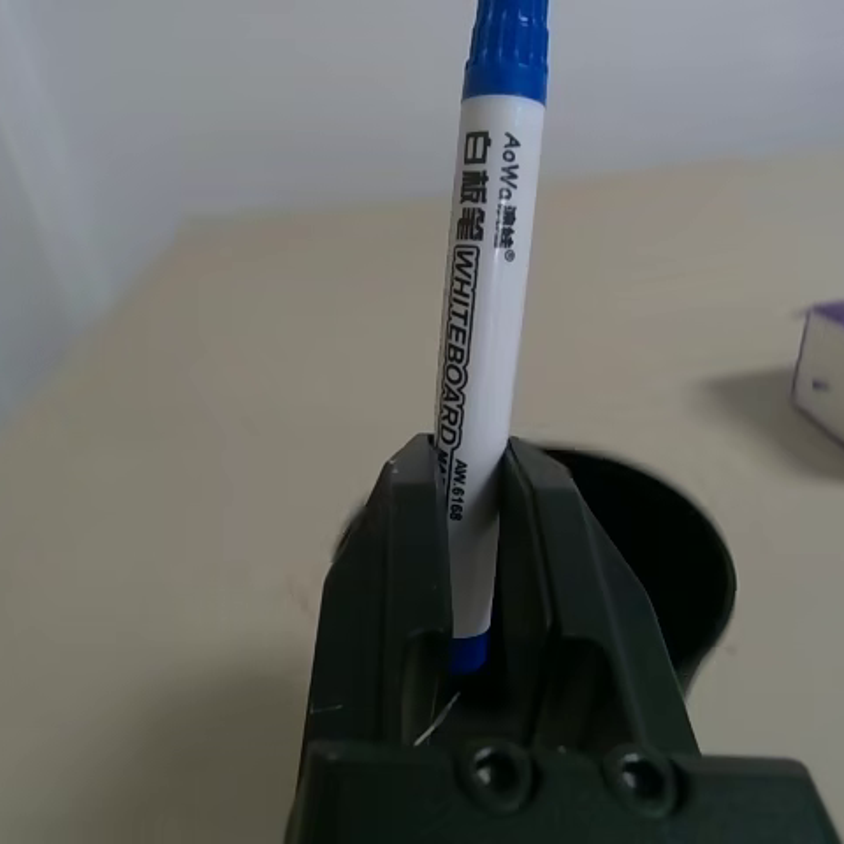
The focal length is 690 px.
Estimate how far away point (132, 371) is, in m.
0.55
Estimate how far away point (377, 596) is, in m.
0.09
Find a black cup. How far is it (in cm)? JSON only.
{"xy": [670, 563], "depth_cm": 15.5}
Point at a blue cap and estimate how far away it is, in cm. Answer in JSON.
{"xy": [507, 53], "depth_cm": 11.1}
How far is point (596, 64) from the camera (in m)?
0.91
